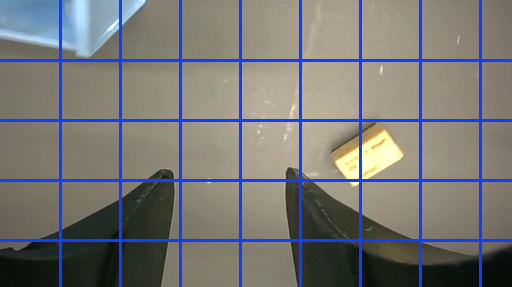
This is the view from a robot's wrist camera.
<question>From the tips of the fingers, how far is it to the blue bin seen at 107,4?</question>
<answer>About 8.2 centimetres.</answer>
